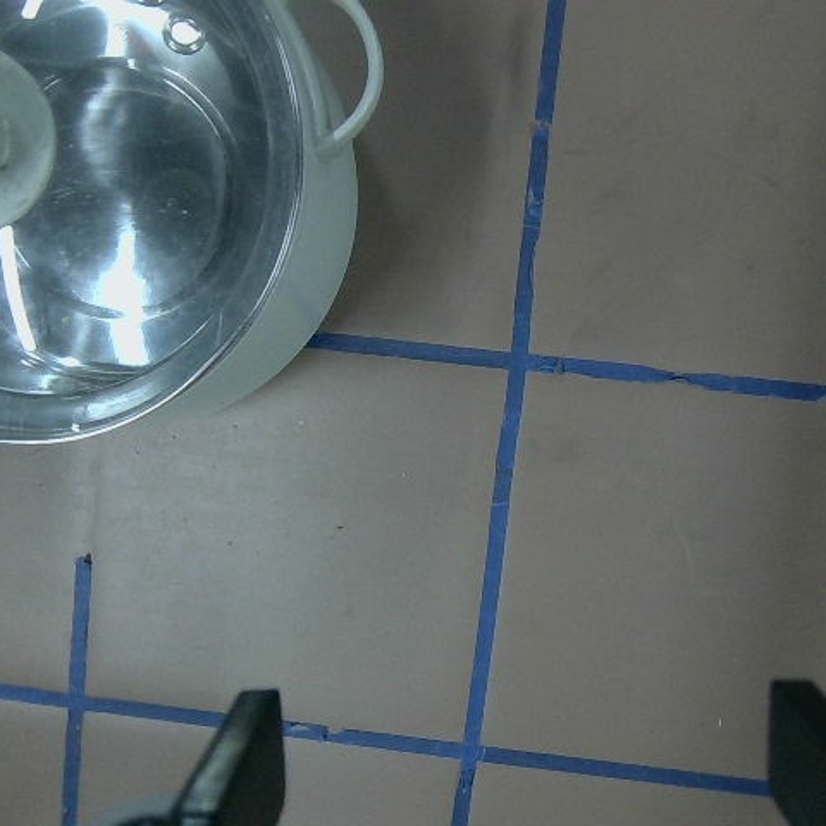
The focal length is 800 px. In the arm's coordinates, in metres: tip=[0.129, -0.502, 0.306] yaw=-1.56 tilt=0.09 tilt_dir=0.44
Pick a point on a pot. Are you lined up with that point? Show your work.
Pot: pixel (135, 184)
Where the gripper would land: (504, 494)
Gap right in the picture ≈ -0.183 m
Gap up in the picture ≈ 0.171 m
Picture right, in the arm's axes = (cos(yaw), sin(yaw)) = (cos(-1.56), sin(-1.56)) = (0.011, -1.000)
Picture up, in the arm's axes = (-sin(yaw), cos(yaw)) = (1.000, 0.011)
Move = gap right × picture right + gap up × picture up = -0.183 × (0.011, -1.000) + 0.171 × (1.000, 0.011) = (0.169, 0.185) m
New position = tip + move = (0.129, -0.502) + (0.169, 0.185) = (0.298, -0.317) m
Length of the move = √(0.169² + 0.185²) = 0.251 m
Lined up (within 0.02 m)? 0.251 ≥ 0.02, so no
